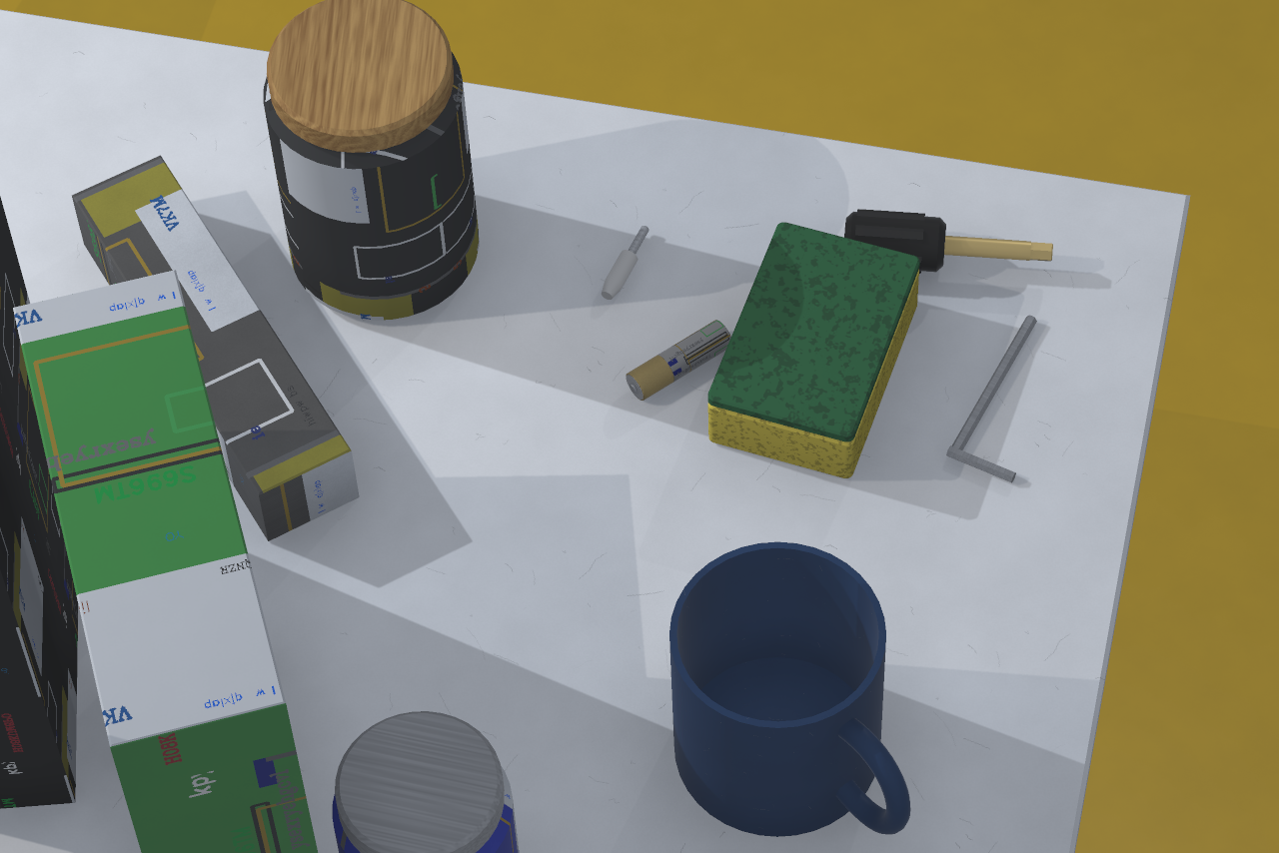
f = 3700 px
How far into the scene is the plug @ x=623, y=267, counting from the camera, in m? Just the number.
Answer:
1.7
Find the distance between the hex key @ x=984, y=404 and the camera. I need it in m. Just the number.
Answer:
1.7
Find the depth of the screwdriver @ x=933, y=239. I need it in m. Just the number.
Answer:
1.7
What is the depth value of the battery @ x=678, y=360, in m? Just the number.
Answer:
1.7
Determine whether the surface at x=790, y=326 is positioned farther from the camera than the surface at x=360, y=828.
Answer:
Yes.
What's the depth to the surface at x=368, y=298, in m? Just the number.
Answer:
1.7
